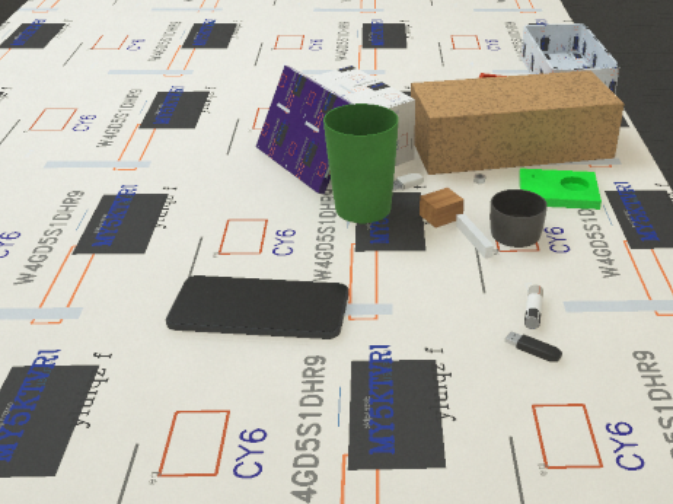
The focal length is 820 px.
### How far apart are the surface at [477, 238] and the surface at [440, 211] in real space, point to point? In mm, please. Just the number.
56

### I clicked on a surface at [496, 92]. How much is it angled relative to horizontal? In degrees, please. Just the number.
0

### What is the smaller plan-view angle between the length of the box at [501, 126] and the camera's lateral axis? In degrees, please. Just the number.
7

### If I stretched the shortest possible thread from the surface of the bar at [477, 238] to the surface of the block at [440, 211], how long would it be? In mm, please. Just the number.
9

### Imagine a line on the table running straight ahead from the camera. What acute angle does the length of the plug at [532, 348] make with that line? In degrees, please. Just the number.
52

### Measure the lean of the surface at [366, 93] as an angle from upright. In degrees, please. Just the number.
90

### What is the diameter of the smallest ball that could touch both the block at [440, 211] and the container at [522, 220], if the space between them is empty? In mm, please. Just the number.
33

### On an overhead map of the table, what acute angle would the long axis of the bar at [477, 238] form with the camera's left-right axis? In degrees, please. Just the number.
71

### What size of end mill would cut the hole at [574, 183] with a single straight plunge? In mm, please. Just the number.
34

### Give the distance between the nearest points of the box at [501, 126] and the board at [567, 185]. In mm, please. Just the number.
22

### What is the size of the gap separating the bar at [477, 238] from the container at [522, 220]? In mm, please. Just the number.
15

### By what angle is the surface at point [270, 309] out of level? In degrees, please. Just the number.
0

